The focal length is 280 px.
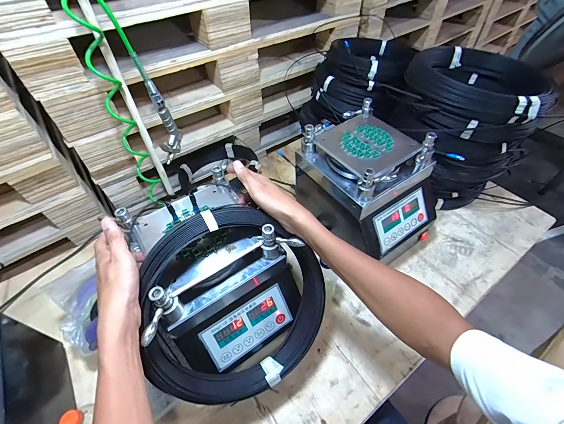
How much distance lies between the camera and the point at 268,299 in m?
0.502

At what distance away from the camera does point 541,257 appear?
159.8 cm

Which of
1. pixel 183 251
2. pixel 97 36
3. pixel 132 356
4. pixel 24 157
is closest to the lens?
pixel 132 356

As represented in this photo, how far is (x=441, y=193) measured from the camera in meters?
0.783

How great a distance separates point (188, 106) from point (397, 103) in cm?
60.4

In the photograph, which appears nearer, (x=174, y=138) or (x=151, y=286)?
(x=151, y=286)

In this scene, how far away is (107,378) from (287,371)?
0.276m

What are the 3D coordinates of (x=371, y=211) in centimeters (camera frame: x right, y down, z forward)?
(18.7, -0.1, 58.4)

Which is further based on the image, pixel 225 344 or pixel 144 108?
pixel 144 108

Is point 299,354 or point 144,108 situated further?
point 144,108

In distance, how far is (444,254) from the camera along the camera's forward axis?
733 millimetres

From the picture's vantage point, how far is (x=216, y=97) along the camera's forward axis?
0.886 m

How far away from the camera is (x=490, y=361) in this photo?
291 millimetres

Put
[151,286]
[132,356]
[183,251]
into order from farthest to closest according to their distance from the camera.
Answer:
[183,251] > [151,286] > [132,356]

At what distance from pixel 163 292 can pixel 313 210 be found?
0.445m

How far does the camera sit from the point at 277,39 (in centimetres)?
87.2

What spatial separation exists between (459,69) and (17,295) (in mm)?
1306

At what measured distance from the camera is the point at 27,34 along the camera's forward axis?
0.576 m

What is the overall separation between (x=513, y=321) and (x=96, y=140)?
72.94 inches

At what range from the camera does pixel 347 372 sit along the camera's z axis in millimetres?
567

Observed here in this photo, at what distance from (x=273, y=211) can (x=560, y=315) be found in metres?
1.739

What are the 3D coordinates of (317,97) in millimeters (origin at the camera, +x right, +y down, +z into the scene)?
(118, -372, 925)

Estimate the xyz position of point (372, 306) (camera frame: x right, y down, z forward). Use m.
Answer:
(0.127, 0.130, 0.389)
